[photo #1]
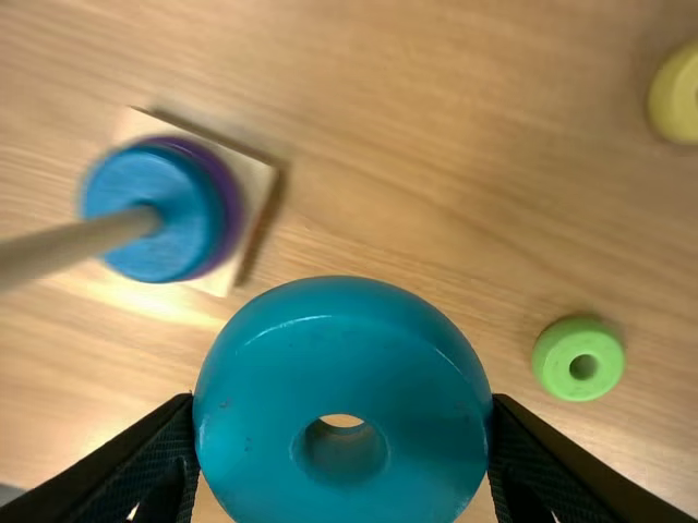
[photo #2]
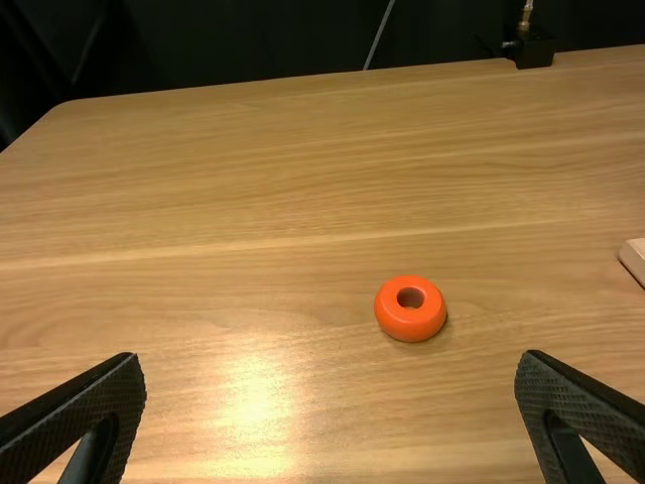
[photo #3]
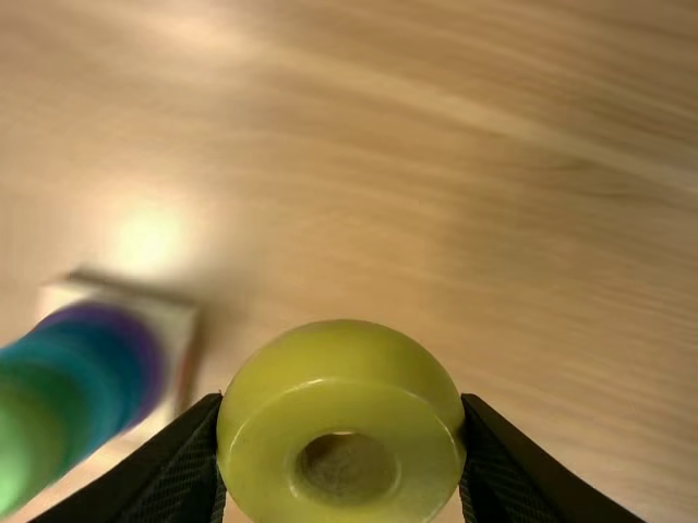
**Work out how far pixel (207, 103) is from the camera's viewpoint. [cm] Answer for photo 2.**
Roughly 53.0 centimetres from the viewpoint.

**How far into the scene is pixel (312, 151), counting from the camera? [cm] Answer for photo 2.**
Looks like 41.4 centimetres.

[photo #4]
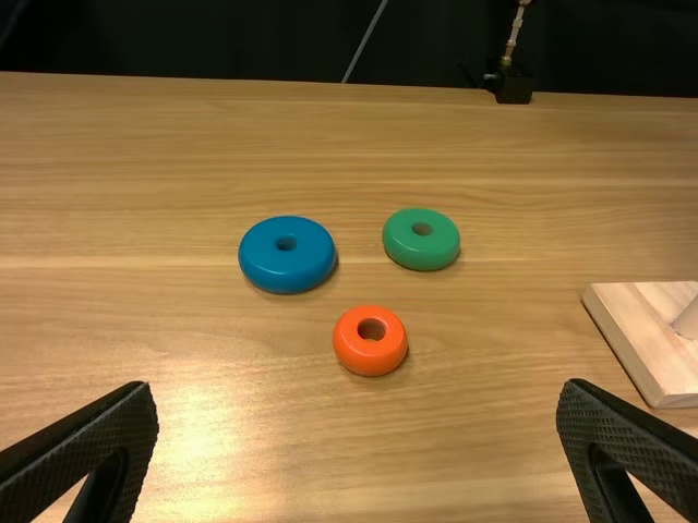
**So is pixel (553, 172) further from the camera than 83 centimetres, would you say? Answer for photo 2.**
No.

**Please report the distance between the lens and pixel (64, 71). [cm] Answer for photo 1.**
I'd estimate 23.7 centimetres.

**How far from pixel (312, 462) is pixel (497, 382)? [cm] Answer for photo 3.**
Around 22.2 centimetres, point to point.

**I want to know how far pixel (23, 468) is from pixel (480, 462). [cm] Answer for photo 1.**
They're about 37.5 centimetres apart.

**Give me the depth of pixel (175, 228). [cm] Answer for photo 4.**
It's roughly 32.8 centimetres from the lens.

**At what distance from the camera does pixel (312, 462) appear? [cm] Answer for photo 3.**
Close to 8.1 centimetres.

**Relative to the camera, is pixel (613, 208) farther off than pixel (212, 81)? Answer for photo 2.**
No.

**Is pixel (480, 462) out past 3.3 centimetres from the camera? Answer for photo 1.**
Yes.

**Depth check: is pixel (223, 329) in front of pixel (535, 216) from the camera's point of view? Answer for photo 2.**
Yes.

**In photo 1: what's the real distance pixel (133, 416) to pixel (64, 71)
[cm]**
About 22.8 centimetres apart.

